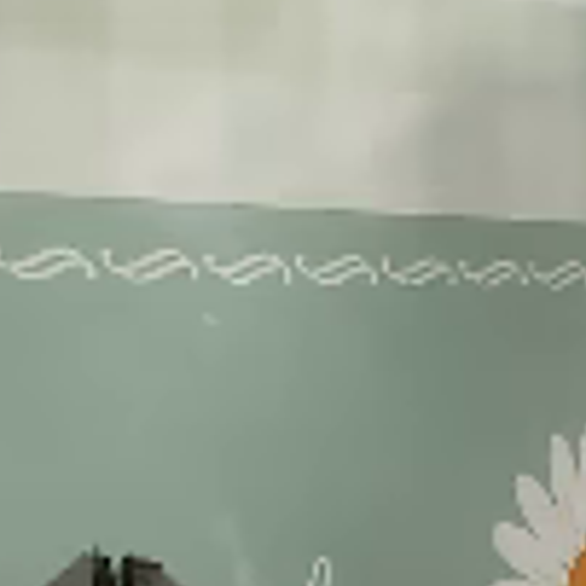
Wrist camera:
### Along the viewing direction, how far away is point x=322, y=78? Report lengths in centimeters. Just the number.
43.4

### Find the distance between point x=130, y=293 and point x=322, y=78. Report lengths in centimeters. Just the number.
9.8

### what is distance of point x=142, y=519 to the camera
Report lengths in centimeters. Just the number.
37.8

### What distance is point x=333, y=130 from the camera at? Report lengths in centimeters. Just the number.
43.5

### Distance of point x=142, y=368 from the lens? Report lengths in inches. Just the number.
15.1

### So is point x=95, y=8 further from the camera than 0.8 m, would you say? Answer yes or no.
No

